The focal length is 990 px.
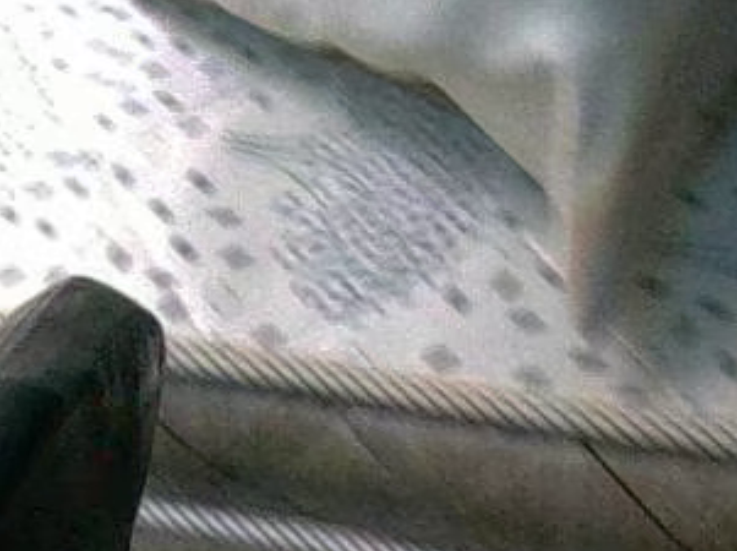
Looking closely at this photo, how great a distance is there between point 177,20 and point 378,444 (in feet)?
0.665

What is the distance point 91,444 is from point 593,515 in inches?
9.30

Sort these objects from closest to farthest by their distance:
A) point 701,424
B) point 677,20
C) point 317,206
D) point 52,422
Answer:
point 52,422 < point 677,20 < point 701,424 < point 317,206

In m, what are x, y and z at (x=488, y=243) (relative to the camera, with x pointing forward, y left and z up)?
(0.331, -0.040, 0.010)

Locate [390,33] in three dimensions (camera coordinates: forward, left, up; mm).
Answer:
(261, -6, 63)

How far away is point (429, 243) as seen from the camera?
335mm

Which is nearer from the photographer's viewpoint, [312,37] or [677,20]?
[677,20]

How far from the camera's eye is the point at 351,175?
356 millimetres

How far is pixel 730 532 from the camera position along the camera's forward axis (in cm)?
27.9

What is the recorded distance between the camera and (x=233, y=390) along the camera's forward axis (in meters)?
0.317

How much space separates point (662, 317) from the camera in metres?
0.302

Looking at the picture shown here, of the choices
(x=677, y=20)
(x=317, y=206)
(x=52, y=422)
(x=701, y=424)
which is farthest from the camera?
(x=317, y=206)

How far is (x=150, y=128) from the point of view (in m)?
0.380

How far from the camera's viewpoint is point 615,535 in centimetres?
29.1

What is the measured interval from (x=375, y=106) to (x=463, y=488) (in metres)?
0.148

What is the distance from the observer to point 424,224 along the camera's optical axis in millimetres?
340

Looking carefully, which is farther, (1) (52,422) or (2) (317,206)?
(2) (317,206)

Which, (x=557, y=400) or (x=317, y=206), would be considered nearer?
(x=557, y=400)

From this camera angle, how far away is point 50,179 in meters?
0.374

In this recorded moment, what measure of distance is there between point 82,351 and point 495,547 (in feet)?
0.819

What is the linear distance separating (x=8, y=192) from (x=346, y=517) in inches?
6.84

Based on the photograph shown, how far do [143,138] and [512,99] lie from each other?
0.583 feet

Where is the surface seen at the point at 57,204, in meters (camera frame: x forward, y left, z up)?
(0.367, 0.112, 0.025)
